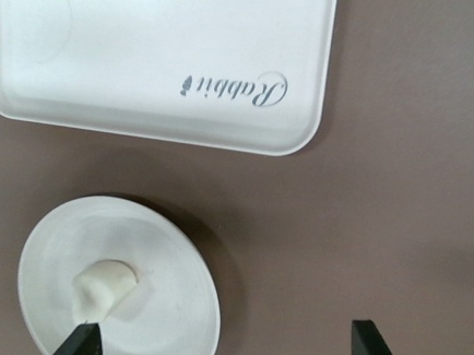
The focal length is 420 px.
In the end effector frame, the vertical misalignment between the approach axis and the tray located at [165, 20] is 6.4 inches up.
With respect to the gripper tips, the lateral displacement of the bun located at [106, 288] is 4.6 inches to the left.
The separation between the fingertips and the plate located at [165, 348] measures 10.2 inches.
The TCP must translate sideways to align with the tray located at [165, 20], by 2.3 inches to the left.
